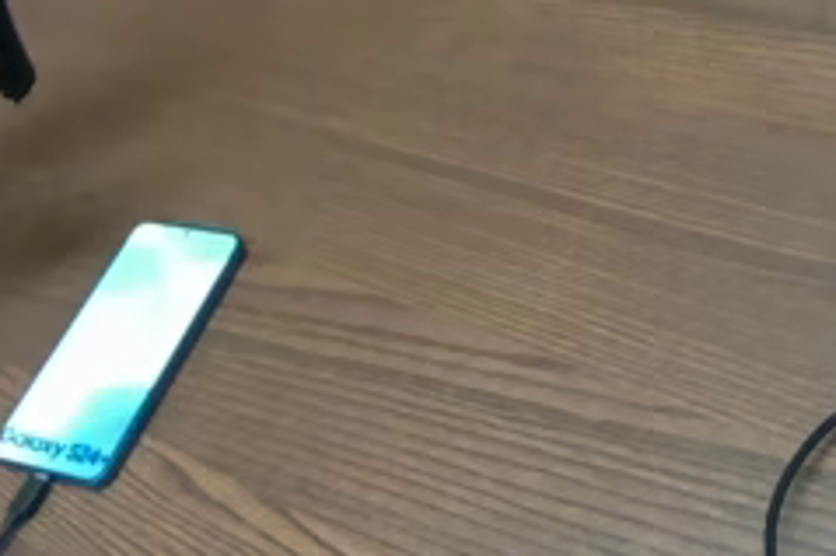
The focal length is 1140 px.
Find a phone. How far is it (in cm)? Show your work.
Pixel: (89, 403)
Endpoints: (46, 475), (192, 229)
Span in the image = sqrt((192 - 46)^2 + (475 - 229)^2) = 286 px
Actual span: about 15.5 cm
Distance from the camera = focal length * actual span / span in the image = 1140 * 15.5 / 286 = 61.8 cm
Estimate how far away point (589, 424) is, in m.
0.518
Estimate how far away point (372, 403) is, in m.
0.549
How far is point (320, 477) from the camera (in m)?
0.530
